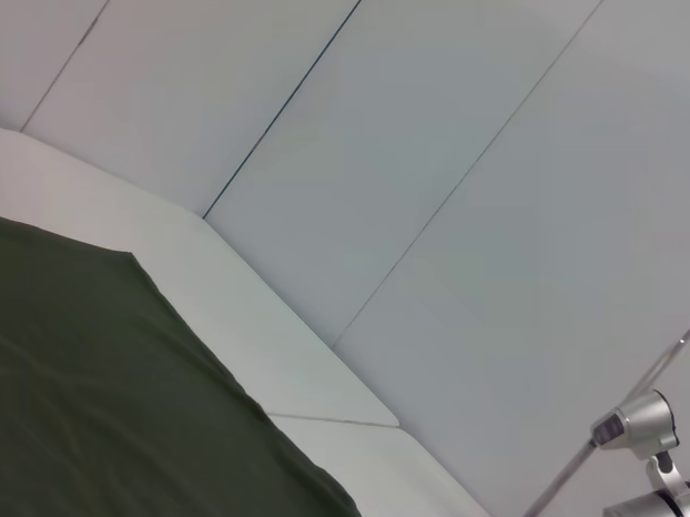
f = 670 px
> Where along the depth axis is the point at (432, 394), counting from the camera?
Around 99.5 centimeters
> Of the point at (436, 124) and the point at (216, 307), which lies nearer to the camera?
The point at (216, 307)
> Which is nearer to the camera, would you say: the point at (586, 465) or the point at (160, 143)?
The point at (586, 465)
